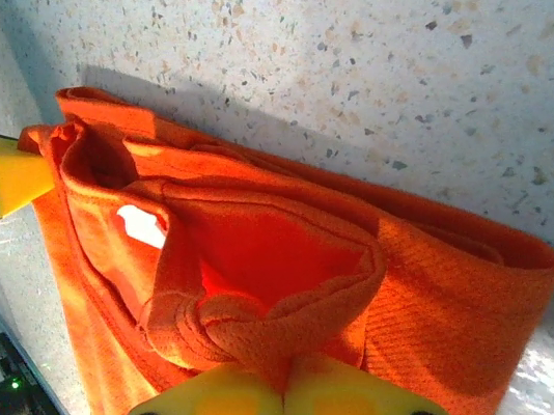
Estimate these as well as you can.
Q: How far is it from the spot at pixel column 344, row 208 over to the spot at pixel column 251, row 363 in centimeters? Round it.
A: 4 cm
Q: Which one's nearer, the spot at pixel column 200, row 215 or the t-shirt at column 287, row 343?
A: the t-shirt at column 287, row 343
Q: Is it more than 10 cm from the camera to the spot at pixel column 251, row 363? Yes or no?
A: no
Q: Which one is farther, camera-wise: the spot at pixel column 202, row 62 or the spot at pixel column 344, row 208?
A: the spot at pixel column 202, row 62
